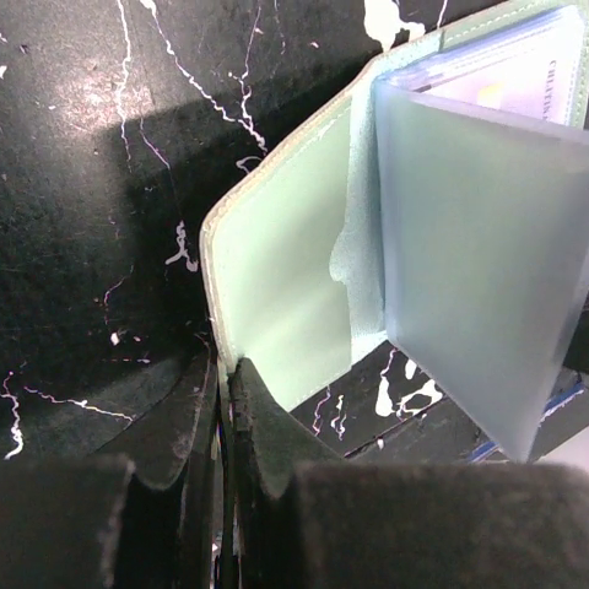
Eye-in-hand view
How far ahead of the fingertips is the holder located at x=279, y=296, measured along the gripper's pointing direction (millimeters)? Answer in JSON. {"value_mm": 18}
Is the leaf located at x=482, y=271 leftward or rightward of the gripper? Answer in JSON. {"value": "right"}
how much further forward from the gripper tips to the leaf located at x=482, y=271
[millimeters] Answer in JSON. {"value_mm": 7}
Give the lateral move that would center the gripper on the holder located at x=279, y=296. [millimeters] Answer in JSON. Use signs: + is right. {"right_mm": 16}
